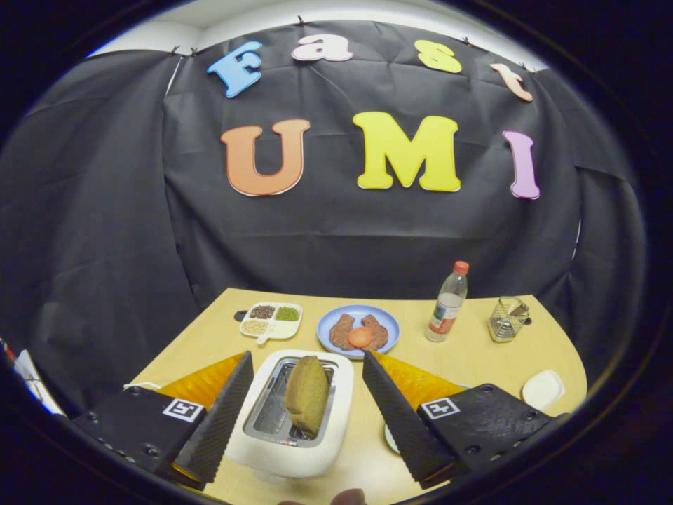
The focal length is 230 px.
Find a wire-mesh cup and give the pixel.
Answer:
(506, 318)

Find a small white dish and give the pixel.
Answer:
(542, 388)

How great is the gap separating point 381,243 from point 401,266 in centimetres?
12.1

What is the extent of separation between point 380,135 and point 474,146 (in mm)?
360

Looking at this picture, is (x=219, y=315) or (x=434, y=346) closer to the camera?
(x=434, y=346)

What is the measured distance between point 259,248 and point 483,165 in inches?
35.95

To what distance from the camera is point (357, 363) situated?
444 millimetres

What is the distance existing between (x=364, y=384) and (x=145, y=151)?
1.061 metres

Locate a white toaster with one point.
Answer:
(289, 448)

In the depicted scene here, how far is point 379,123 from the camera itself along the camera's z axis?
63.5 cm

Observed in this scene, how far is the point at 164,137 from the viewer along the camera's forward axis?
56.8cm

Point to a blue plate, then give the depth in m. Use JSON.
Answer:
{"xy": [393, 324], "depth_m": 0.546}

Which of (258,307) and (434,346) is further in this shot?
(258,307)

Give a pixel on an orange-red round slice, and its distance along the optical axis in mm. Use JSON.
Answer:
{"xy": [359, 337], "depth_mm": 492}

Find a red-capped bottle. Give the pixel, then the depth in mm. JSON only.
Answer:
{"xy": [448, 303], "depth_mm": 452}

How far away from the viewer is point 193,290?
0.835 metres

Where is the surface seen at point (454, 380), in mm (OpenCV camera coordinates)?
(267, 308, 357)

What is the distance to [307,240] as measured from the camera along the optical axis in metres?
0.788

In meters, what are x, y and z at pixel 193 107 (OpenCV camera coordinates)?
(-0.532, -0.670, 0.564)

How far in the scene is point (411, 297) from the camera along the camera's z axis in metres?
0.833

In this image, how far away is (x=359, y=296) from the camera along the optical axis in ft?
2.769

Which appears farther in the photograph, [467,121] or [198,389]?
[467,121]

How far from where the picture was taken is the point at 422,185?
27.82 inches
